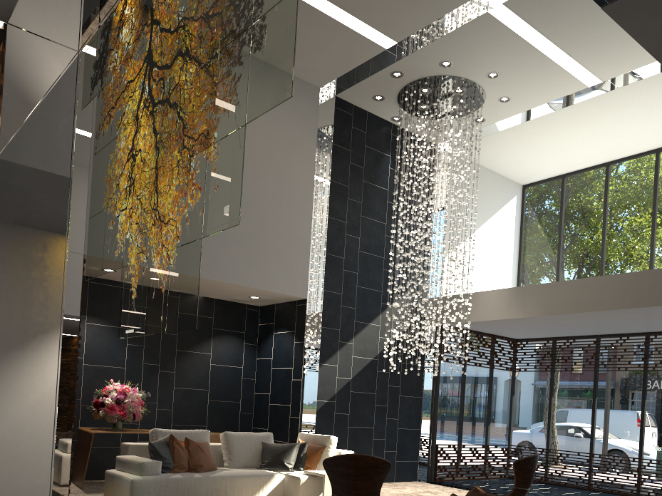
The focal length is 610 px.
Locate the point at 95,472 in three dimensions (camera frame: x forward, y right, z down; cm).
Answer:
(803, -326, 303)

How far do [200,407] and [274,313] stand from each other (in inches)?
74.1

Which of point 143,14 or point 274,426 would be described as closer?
point 143,14

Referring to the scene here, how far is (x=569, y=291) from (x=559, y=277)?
2.91 meters

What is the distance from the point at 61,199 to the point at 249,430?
7.37 meters

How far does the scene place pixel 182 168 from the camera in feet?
14.3

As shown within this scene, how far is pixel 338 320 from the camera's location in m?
9.51

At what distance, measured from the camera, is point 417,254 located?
1006cm

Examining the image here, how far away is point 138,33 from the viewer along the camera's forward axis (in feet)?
17.7

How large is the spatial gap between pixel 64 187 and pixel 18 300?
0.57 metres

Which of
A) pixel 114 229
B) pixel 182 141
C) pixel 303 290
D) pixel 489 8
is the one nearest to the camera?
pixel 182 141

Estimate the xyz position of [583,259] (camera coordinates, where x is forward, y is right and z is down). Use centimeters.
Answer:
(1164, 469, 23)

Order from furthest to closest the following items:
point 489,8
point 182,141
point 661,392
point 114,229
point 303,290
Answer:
point 661,392 > point 303,290 > point 489,8 > point 114,229 > point 182,141

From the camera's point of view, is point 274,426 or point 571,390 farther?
point 571,390

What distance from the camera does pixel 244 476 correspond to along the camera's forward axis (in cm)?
635

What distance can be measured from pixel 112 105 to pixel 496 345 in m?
8.46

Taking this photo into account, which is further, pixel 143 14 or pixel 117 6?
pixel 117 6

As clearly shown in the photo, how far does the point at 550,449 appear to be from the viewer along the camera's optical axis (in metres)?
11.0

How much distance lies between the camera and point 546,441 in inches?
440

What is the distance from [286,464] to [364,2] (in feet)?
17.9

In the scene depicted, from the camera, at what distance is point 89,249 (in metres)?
5.69

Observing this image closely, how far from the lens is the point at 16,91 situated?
2.95 m

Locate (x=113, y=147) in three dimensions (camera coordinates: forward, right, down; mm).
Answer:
(5524, -1819, -802)
